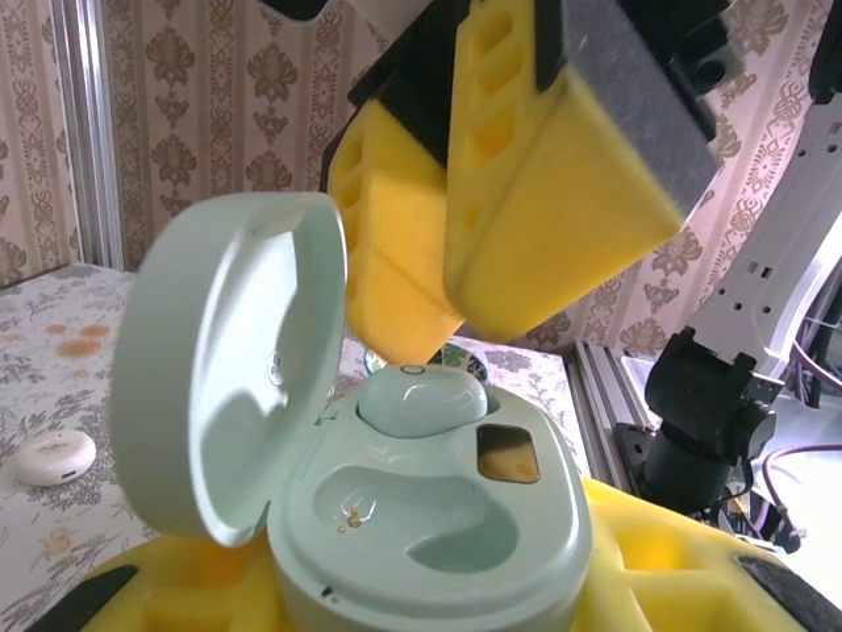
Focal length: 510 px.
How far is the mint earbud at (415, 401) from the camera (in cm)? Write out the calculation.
Physical span ≈ 2.1 cm
Opposite edges: (358, 401), (487, 401)
Apparent span = 487 - 358 = 129 px
Depth = focal length · physical span / apparent span = 510 · 2.1 / 129 = 8.3 cm
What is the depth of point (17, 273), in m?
0.66
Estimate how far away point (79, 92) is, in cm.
67.6
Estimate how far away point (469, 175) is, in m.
0.08
